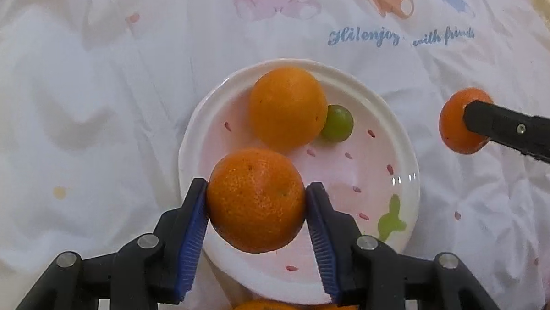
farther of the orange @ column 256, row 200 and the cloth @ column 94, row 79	The cloth.
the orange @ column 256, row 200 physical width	4 centimeters.
